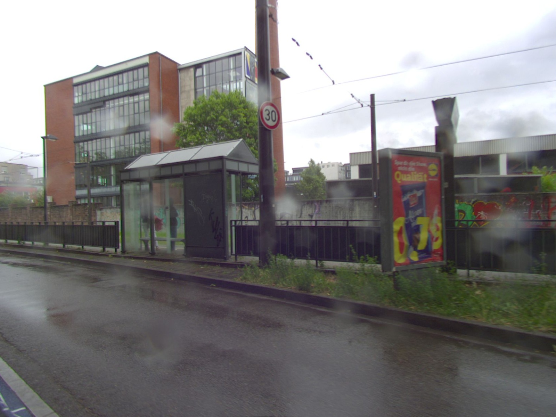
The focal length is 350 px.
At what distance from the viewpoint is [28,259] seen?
1279cm

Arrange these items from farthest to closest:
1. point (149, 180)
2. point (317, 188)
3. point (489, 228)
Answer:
point (317, 188) > point (149, 180) > point (489, 228)

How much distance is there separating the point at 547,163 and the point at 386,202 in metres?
11.0

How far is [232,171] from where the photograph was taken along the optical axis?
10484 millimetres

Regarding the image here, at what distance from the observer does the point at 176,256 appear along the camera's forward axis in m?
9.75

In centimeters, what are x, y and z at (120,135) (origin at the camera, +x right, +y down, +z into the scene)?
(-1748, -785, 3771)

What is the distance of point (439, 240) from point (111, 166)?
130 ft

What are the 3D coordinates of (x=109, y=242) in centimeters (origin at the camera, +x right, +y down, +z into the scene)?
(-549, 108, 1112)

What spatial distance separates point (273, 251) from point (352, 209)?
999cm

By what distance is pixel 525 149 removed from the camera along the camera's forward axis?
19.3 m

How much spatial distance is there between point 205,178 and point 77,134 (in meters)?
40.4

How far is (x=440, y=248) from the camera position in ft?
19.1

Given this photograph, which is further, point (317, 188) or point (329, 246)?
point (317, 188)

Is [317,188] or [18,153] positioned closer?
[18,153]

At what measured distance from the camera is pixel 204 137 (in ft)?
99.6

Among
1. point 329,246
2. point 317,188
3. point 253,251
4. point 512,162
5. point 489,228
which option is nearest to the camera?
point 489,228

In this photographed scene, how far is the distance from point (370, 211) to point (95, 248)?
38.0 feet

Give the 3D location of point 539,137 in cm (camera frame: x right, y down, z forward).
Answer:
(1398, -370, 1910)

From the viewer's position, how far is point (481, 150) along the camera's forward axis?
2018cm

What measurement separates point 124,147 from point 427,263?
3788 cm

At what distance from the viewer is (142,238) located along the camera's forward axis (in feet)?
35.5

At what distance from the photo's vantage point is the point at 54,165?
140 feet

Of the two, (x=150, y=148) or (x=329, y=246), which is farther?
(x=150, y=148)
